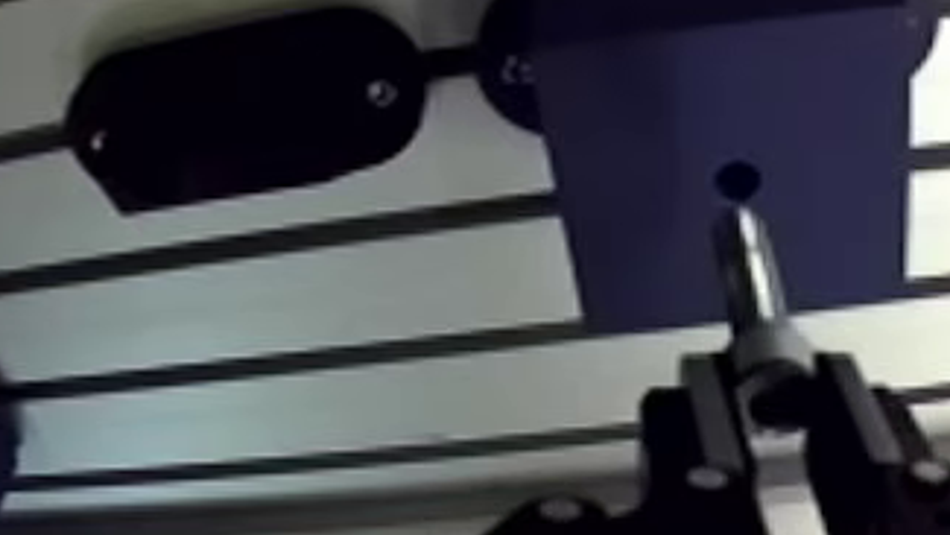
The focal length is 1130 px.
The black oval fixture at (241, 106) has a width of 45 millimetres.
The segment joining the dark block at (662, 36) and the black oval fixture at (241, 106) has a length of 127 millimetres.
